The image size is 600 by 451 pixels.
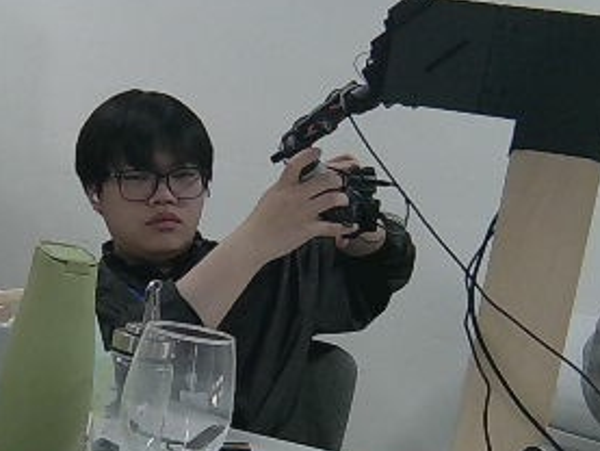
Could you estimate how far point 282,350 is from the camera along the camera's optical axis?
140.9 centimetres

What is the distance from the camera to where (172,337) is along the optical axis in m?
0.663

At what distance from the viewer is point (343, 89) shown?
126.9 centimetres

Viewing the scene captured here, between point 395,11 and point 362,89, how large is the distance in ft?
0.326

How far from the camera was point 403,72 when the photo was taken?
117.1 cm

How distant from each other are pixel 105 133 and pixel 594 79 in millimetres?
616

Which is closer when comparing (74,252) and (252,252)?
(74,252)

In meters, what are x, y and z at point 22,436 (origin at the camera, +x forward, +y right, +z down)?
(0.652, -0.185, 0.141)

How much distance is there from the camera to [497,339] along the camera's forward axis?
1.142m

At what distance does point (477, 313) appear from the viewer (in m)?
1.157

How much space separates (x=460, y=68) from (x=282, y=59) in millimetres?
1364

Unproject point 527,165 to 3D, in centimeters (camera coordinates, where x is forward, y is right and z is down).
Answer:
(114.8, 24.4, -6.3)

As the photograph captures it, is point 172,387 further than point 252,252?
No

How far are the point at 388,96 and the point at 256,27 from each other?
4.494ft

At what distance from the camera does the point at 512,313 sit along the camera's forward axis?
1140mm

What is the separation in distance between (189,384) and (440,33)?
2.075 ft

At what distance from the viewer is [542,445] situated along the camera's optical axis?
113.1 centimetres

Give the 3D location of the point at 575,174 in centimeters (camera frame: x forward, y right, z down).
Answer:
(113.8, 29.1, -5.3)

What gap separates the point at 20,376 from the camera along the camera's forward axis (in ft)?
2.135

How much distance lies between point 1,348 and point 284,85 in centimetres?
180.7
